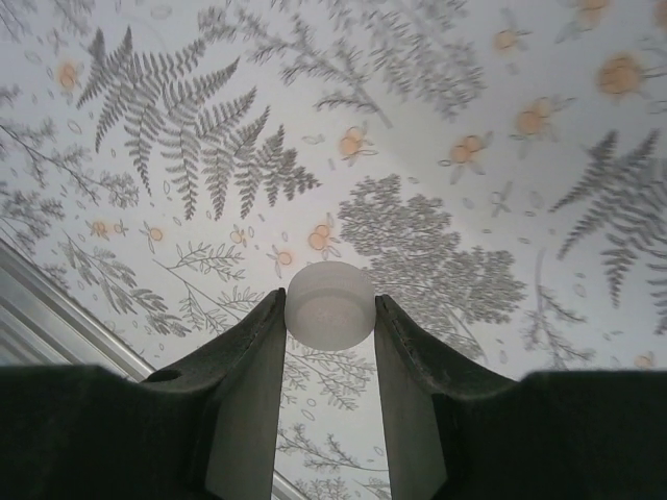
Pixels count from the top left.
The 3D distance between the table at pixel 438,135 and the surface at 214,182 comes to 13.6 centimetres.
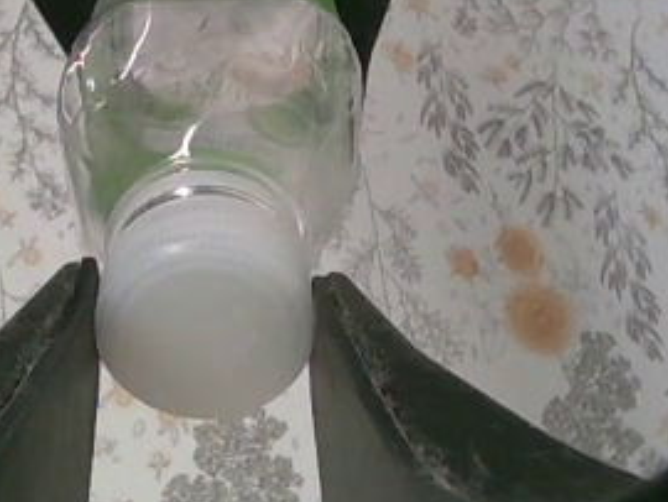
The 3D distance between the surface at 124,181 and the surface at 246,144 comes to 2.3 centimetres.
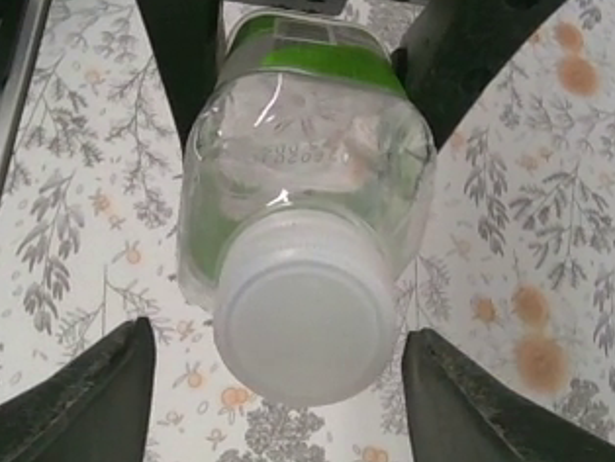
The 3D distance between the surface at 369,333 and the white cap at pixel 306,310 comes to 1.2 centimetres.
